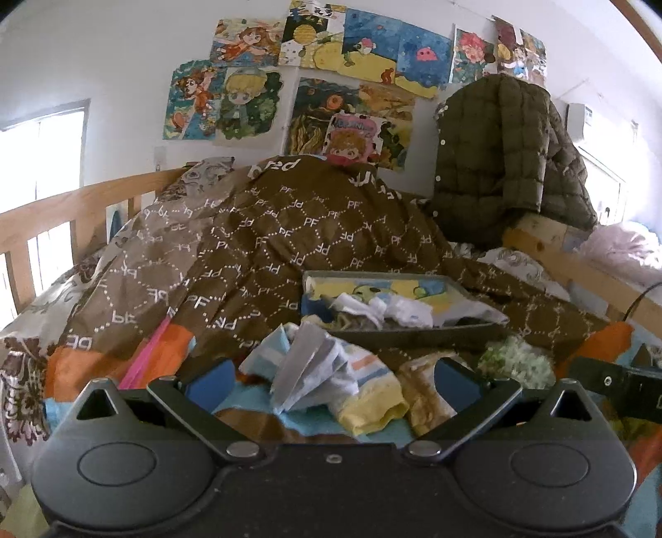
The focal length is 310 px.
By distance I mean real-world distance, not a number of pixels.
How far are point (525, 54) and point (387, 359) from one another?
1.789m

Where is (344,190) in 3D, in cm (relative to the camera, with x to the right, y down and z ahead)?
(2.7, -28.0, 86.9)

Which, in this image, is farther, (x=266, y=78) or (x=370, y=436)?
(x=266, y=78)

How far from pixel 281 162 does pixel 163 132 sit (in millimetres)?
674

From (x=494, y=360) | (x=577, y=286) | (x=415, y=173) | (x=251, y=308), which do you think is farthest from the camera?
(x=415, y=173)

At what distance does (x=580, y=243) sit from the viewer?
649 millimetres

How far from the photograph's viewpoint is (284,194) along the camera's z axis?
0.813 m

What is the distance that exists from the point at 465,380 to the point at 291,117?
4.323ft

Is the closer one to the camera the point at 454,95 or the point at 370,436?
the point at 370,436

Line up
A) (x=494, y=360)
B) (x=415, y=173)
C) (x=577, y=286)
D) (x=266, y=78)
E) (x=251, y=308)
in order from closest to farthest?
(x=494, y=360) < (x=251, y=308) < (x=577, y=286) < (x=266, y=78) < (x=415, y=173)

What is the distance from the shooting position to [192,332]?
34.1cm

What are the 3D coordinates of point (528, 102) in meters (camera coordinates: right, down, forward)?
(0.644, -0.617, 0.746)

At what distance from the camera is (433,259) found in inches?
31.46

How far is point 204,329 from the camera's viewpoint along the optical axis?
14.48 inches

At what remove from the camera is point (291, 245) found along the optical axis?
2.373 ft

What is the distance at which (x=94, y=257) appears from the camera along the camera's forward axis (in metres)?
0.486

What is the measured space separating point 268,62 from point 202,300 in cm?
117.5

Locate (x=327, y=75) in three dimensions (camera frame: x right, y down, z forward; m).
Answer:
(-0.031, -0.905, 1.102)

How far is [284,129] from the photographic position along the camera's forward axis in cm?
118.1

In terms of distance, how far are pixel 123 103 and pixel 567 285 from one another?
1.833 metres

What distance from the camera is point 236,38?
0.973 meters

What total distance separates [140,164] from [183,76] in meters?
0.447

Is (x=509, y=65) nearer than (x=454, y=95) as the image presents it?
No
